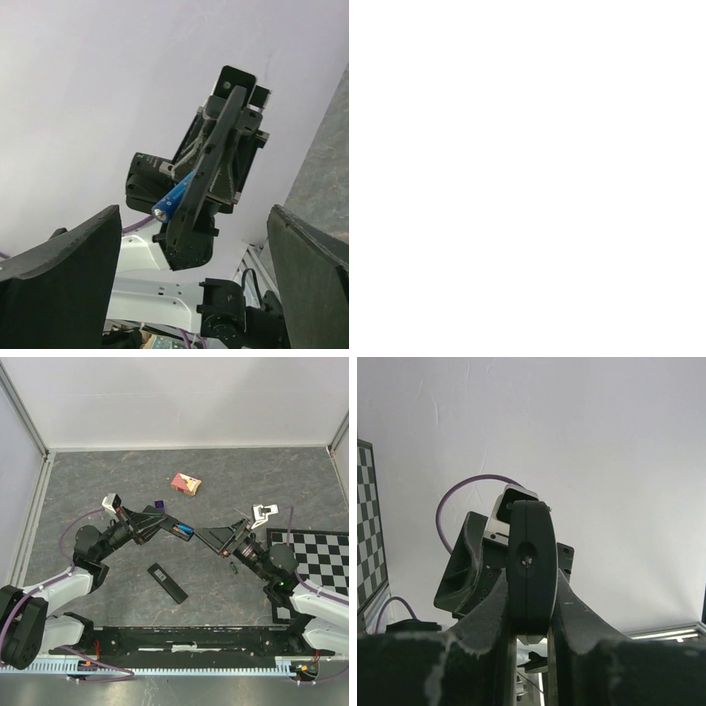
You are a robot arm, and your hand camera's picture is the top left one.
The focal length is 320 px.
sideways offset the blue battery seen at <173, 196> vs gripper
left by 1.1 centimeters
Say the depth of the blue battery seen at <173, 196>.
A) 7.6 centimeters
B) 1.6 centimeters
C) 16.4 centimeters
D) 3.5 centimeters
C
